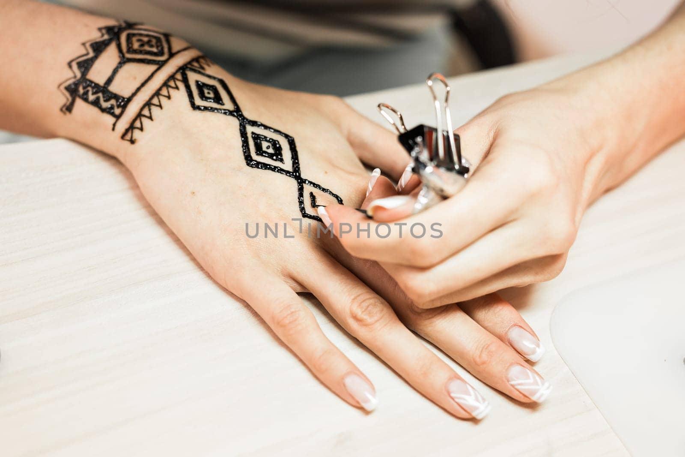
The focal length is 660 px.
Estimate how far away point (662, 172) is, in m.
0.346
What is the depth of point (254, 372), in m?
0.257
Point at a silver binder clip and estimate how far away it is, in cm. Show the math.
Pixel: (433, 150)
Edges: (426, 80), (442, 198)
Size in the image = sqrt((442 - 426)**2 + (198 - 80)**2) = 119 px
True size ~ 4.1 cm
Distance = focal length * true size / size in the image = 660 * 4.1 / 119 = 22.7 cm
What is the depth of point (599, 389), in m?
0.253
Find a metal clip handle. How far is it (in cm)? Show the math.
Pixel: (447, 118)
Edges: (435, 73), (457, 166)
Size in the image = sqrt((457 - 435)**2 + (166 - 73)**2) = 96 px
True size ~ 3.4 cm
Distance = focal length * true size / size in the image = 660 * 3.4 / 96 = 23.4 cm
